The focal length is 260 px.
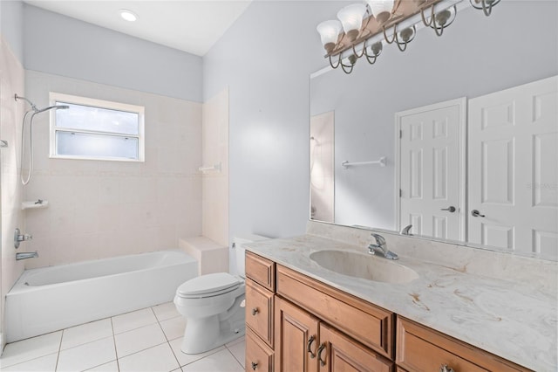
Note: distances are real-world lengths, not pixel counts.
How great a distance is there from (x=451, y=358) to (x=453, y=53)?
43.6 inches

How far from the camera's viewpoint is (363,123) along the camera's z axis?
4.74ft

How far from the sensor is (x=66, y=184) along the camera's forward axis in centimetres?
267

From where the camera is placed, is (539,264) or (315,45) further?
(315,45)

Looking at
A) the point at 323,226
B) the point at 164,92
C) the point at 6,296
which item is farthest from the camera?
the point at 164,92

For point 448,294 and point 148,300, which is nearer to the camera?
point 448,294

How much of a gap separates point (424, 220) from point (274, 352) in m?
0.92

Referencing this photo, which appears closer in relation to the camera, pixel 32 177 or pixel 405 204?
pixel 405 204

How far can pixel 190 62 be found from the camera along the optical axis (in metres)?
3.41

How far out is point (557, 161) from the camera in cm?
83

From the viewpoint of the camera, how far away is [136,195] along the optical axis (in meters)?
3.05

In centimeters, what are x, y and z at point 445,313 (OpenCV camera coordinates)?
(43, 33, 67)

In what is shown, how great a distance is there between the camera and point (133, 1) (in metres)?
2.39

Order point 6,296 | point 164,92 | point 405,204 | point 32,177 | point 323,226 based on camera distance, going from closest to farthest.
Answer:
point 405,204 < point 323,226 < point 6,296 < point 32,177 < point 164,92

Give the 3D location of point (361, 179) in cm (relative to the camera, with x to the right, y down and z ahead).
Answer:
(47, -4, 147)

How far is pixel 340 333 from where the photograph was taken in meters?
0.89

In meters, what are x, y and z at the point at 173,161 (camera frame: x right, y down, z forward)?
(-1.35, -0.32, 3.31)

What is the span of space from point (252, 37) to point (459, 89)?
76.3 inches

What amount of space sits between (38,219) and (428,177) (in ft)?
10.9

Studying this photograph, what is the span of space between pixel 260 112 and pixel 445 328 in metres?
2.03

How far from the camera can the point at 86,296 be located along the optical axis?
2271mm

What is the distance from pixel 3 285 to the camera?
190cm

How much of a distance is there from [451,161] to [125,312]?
2857mm
